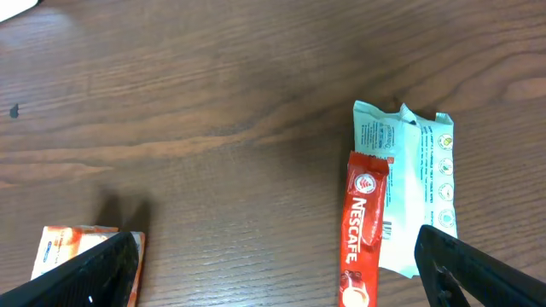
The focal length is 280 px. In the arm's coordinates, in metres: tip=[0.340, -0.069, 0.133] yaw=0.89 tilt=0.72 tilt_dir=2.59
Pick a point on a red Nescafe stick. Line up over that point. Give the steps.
Red Nescafe stick: pixel (363, 230)
Where the gripper would land: (290, 242)
Offset right in the picture: about 0.054 m
Offset up in the picture: about 0.009 m
Picture right, in the arm's axes = (cos(yaw), sin(yaw)) = (cos(0.89), sin(0.89)) = (0.629, 0.777)
Picture up, in the arm's axes = (-sin(yaw), cos(yaw)) = (-0.777, 0.629)
Move = offset right * picture right + offset up * picture up = 0.054 * (0.629, 0.777) + 0.009 * (-0.777, 0.629) = (0.027, 0.048) m
Goal = tip + move = (0.340, -0.069) + (0.027, 0.048) = (0.367, -0.021) m
Length of the move = sqrt(0.027^2 + 0.048^2) = 0.055 m
Lined up before moving (within 0.02 m)? 0.055 >= 0.02, so no
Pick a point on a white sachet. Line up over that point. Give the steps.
White sachet: pixel (419, 170)
Where the gripper would land: (290, 242)
Offset right in the picture: about 0.099 m
Offset up in the picture: about 0.053 m
Picture right, in the arm's axes = (cos(yaw), sin(yaw)) = (cos(0.89), sin(0.89)) = (0.629, 0.777)
Picture up, in the arm's axes = (-sin(yaw), cos(yaw)) = (-0.777, 0.629)
Move = offset right * picture right + offset up * picture up = 0.099 * (0.629, 0.777) + 0.053 * (-0.777, 0.629) = (0.021, 0.110) m
Goal = tip + move = (0.340, -0.069) + (0.021, 0.110) = (0.361, 0.041) m
Length of the move = sqrt(0.021^2 + 0.110^2) = 0.112 m
Lined up before moving (within 0.02 m)? 0.112 >= 0.02, so no
